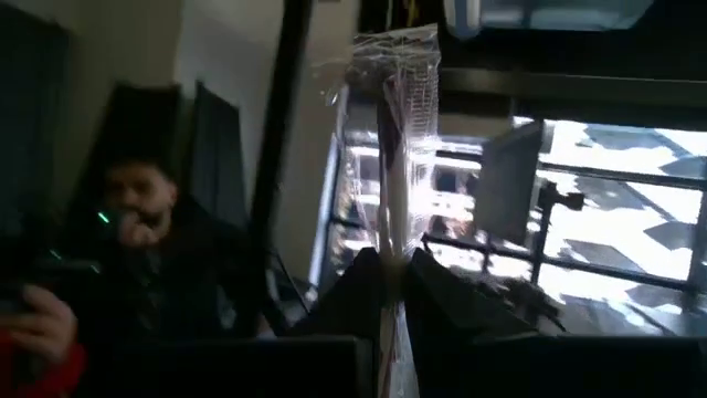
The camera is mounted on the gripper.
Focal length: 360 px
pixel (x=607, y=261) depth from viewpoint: 303 centimetres.
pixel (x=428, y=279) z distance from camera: 8 centimetres.
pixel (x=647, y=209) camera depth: 296 centimetres.
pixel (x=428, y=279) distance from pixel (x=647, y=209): 374 centimetres.
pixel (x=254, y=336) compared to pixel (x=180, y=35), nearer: Pixel (x=254, y=336).
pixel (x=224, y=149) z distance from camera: 282 centimetres.
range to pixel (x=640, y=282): 294 centimetres.
